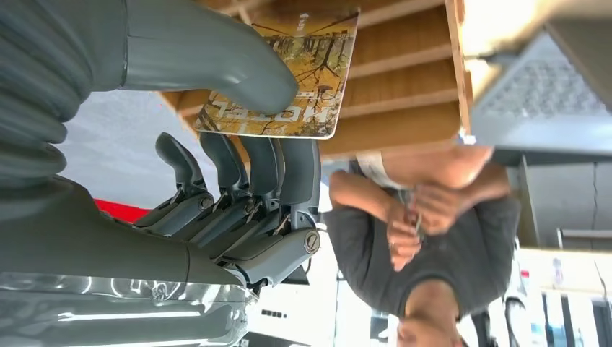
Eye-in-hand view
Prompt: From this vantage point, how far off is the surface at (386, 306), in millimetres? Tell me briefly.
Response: The surface at (386, 306) is at a depth of 738 mm.

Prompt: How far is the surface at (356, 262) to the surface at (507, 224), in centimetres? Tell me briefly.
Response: The surface at (356, 262) and the surface at (507, 224) sit about 35.3 cm from each other.

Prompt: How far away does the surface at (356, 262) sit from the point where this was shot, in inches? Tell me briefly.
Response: The camera is separated from the surface at (356, 262) by 30.3 in.

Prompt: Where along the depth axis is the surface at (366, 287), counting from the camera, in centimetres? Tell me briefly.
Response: The estimated depth of the surface at (366, 287) from the camera is 75.8 cm.

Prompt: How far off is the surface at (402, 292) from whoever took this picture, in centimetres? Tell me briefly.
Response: The camera is separated from the surface at (402, 292) by 72.4 cm.

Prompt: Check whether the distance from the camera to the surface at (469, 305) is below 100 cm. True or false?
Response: true

